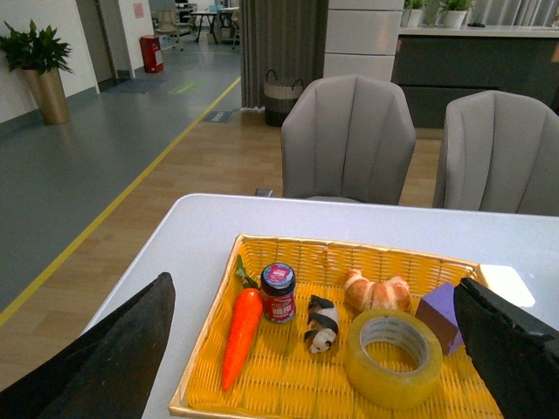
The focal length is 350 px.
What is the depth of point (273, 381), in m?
0.422
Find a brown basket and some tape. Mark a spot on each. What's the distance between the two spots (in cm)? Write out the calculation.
Brown basket: at (284, 381), depth ≈ 42.2 cm
Tape: at (389, 388), depth ≈ 37.7 cm
Offset in the image plane ≈ 11.4 cm
Depth offset = 42.2 − 37.7 = 4.5 cm
Distance = √(offset in the image plane² + depth offset²) = √(11.4² + 4.5²) = 12.3 cm
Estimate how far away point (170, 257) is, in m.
0.658
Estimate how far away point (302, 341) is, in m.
0.472
